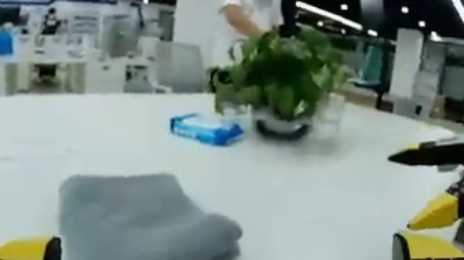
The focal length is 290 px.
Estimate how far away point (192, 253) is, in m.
0.28
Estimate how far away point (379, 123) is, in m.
1.27
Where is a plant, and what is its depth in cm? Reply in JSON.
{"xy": [285, 77], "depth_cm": 72.1}
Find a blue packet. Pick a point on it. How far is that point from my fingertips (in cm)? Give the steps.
Where the fingertips would meet: at (216, 228), depth ≈ 12.4 cm
Blue packet: at (212, 131), depth ≈ 70.2 cm
Forward = object depth - fingertip depth = 70.2 - 12.4 = 57.8 cm
Right of the fingertips ≈ -1.9 cm
Down from the fingertips ≈ -1.3 cm
Straight-line distance = √(forward² + right² + down²) = √(57.8² + (-1.9)² + (-1.3)²) = 57.8 cm
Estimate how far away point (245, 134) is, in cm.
82.8
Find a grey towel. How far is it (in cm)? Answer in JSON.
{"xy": [135, 234], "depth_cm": 29.3}
